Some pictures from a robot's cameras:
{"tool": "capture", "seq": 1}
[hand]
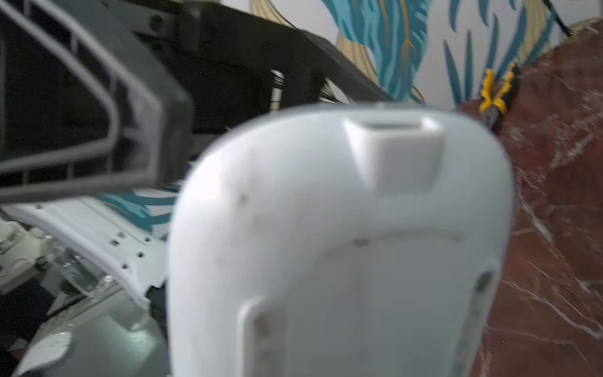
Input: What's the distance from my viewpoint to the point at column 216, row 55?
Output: around 146 millimetres
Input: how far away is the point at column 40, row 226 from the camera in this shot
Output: around 422 millimetres
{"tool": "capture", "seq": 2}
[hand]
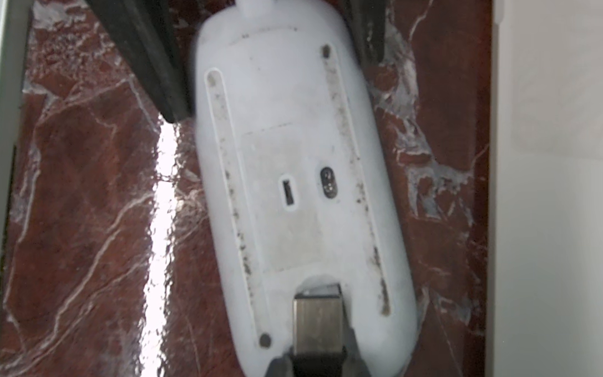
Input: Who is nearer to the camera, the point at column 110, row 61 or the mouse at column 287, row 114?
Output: the mouse at column 287, row 114
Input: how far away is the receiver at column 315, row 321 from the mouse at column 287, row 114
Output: around 51 millimetres
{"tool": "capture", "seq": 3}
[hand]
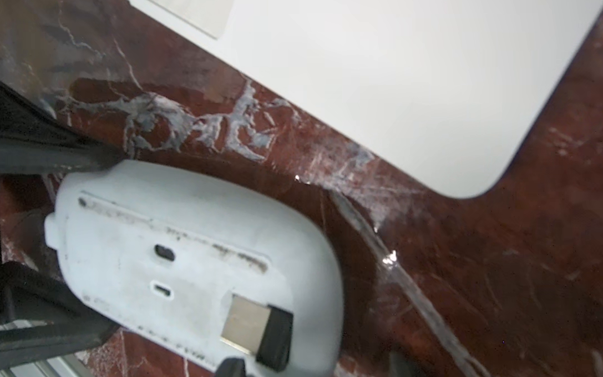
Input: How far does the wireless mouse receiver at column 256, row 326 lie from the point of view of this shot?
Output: around 103 millimetres
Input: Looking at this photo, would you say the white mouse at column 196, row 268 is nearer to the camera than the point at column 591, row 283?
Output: no
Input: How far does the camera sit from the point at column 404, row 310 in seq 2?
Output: around 103 millimetres
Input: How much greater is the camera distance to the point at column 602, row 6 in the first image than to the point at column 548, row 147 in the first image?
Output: around 171 millimetres
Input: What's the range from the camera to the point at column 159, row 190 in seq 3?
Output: around 119 millimetres
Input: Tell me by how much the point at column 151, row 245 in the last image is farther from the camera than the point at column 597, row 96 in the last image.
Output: around 37 millimetres
